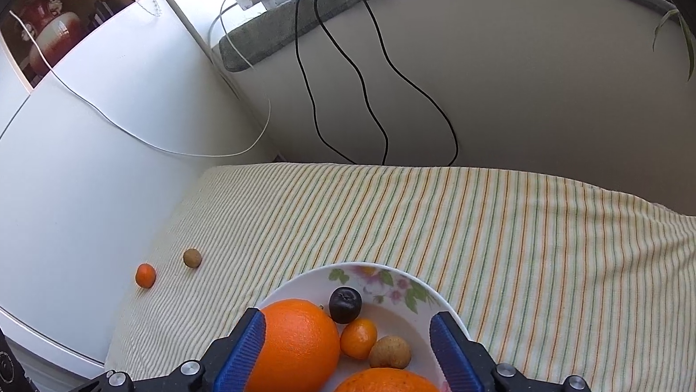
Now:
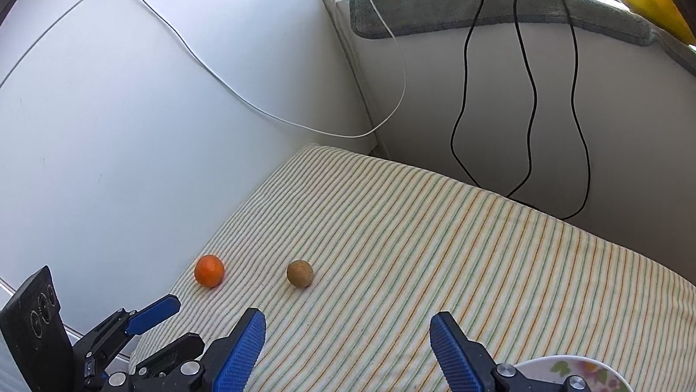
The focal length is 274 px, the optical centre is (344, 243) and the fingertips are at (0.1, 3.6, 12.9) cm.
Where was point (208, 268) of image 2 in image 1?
[143, 272]
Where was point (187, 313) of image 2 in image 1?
[134, 311]
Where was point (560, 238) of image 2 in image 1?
[371, 178]
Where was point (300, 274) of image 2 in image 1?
[189, 258]
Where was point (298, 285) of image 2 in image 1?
[192, 266]
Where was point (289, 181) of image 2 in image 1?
[193, 199]
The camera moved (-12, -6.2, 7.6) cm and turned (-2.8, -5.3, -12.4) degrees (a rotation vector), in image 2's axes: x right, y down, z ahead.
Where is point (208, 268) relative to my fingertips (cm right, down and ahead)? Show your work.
Match in image 1: (143, 272)
Lens distortion: too large to triangulate
Estimated depth ≈ 28.0 cm
Right of the camera ≈ -15.2 cm
Down from the camera ≈ 2.8 cm
Offset = (right, down, depth) − fingertips = (-15.2, 2.8, 28.0) − (0.1, 3.6, 12.9) = (-15.3, -0.8, 15.1) cm
Between the fingers? no
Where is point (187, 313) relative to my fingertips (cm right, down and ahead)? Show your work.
Match in image 1: (134, 311)
Lens distortion: too large to triangulate
Estimated depth ≈ 27.4 cm
Right of the camera ≈ -18.3 cm
Down from the camera ≈ 8.2 cm
Offset = (right, down, depth) − fingertips = (-18.3, 8.2, 27.4) − (0.1, 3.6, 12.9) = (-18.4, 4.6, 14.5) cm
Between the fingers? no
